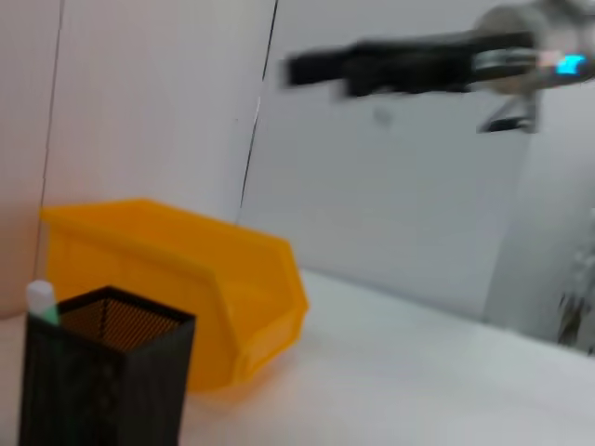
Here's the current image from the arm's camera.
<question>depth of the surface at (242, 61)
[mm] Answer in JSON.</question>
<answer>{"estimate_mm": 821}</answer>
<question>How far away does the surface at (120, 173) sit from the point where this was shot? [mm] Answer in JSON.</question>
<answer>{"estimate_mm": 648}</answer>
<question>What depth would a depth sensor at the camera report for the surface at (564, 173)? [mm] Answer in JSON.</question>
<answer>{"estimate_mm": 2269}</answer>
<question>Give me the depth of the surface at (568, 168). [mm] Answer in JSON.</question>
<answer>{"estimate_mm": 2263}</answer>
